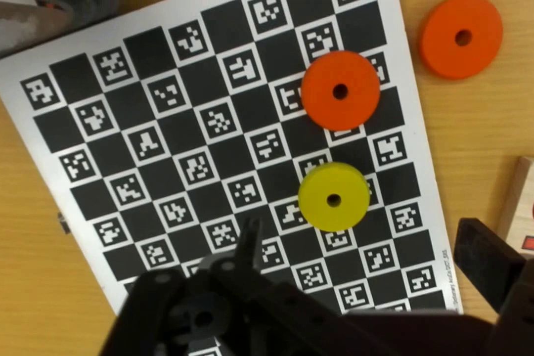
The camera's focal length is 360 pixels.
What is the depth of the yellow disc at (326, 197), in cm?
18.3
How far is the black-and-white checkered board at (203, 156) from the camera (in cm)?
19.0
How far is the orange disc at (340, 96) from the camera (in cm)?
16.4
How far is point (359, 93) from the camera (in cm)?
17.0
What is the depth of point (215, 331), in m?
0.12
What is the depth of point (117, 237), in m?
0.20
